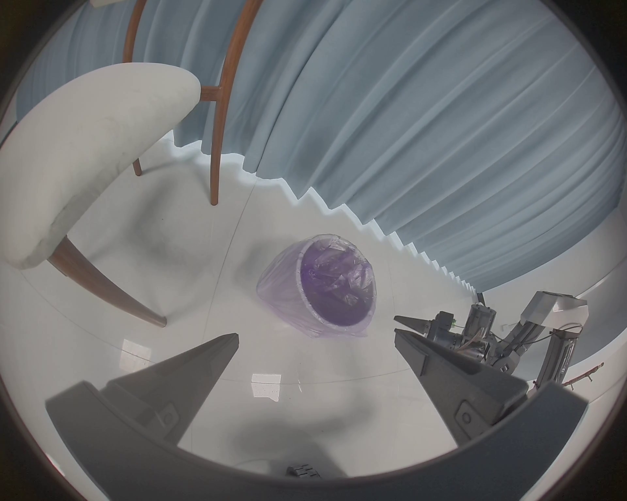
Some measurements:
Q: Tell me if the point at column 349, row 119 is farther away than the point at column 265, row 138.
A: no
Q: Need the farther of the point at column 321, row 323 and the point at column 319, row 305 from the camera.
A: the point at column 319, row 305
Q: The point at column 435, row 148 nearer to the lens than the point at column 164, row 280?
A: no
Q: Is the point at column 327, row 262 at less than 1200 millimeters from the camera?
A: yes
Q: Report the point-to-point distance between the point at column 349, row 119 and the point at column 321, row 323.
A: 569 millimeters
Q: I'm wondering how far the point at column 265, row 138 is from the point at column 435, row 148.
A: 653 millimeters
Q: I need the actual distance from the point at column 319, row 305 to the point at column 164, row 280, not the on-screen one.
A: 441 millimeters
